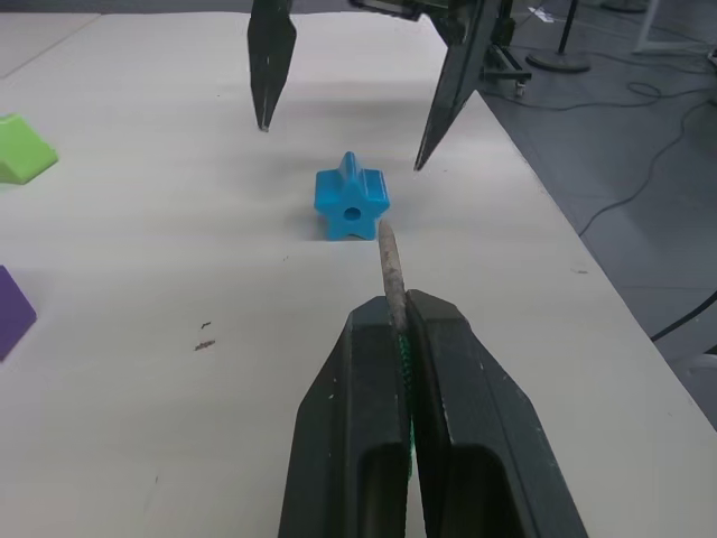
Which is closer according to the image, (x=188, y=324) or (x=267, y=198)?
(x=188, y=324)

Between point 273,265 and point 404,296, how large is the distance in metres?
0.109

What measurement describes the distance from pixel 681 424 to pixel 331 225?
0.487 ft

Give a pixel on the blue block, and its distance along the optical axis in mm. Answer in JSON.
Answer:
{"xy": [348, 203], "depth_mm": 194}

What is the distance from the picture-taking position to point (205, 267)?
0.631ft

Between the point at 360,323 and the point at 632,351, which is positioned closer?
the point at 360,323

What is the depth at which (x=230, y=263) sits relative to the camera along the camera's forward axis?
194 millimetres

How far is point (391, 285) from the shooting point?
10.1 cm

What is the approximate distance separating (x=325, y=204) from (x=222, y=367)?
0.081 metres

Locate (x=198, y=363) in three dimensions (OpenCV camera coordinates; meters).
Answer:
(-0.056, 0.034, 0.154)

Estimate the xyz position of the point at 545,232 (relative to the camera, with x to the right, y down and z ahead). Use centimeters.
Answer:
(9.0, -1.7, 21.4)

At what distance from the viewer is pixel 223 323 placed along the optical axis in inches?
6.63

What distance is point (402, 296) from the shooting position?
0.316 feet

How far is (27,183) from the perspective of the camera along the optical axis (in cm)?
25.2

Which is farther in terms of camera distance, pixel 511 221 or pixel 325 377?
pixel 511 221

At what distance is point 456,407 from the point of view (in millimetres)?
63

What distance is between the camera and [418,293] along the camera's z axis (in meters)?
0.094

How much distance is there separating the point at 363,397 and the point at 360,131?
0.834ft
